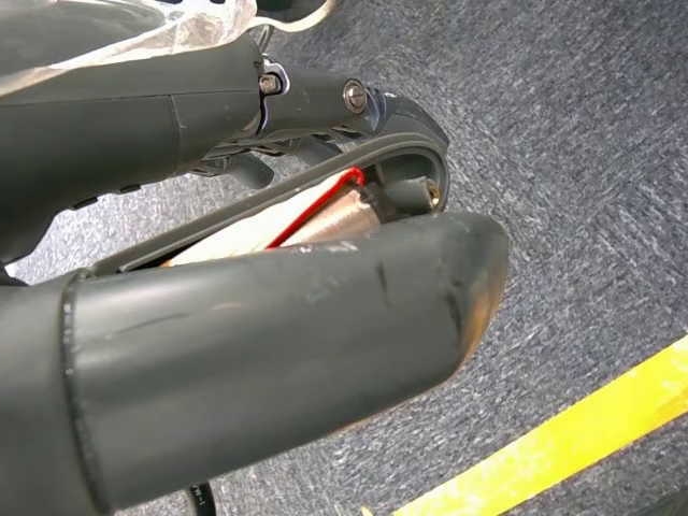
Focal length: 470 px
What's the as-the-crow-flies distance from the surface at (x=468, y=190) to the surface at (x=615, y=300)? I need it in millimeters. A rough figure will do.
222mm
What is the depth value of the surface at (x=624, y=106)? I need it in millimeters. A rough figure will do.
561mm
How far is the surface at (x=615, y=300) from where the picture was taken? I need it in millimeters. A rough figure will do.
504mm
